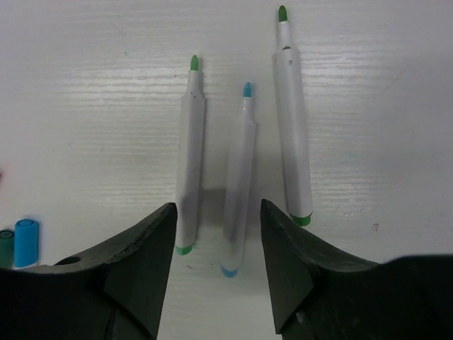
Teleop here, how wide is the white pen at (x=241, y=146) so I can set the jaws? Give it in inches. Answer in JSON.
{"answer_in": 0.5}
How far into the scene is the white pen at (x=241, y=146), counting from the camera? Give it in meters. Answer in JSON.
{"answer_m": 0.152}
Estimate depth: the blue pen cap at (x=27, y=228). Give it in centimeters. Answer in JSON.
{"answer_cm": 17.8}
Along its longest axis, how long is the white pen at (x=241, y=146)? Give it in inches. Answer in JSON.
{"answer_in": 4.5}
